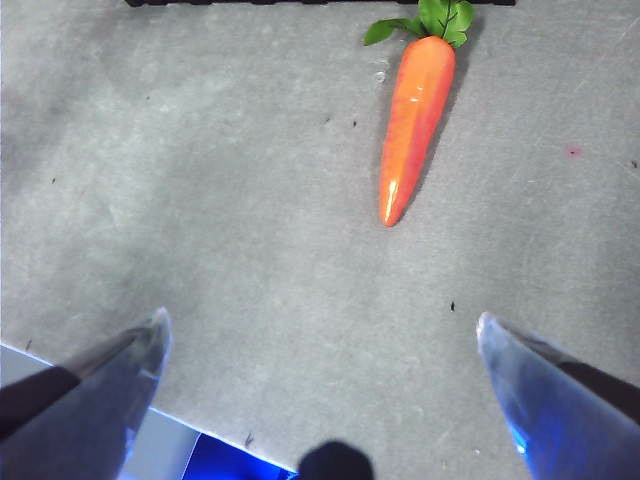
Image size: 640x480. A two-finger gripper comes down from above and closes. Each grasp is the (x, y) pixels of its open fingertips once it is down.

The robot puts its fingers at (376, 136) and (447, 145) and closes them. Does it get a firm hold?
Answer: Yes

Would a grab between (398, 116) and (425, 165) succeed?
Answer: No

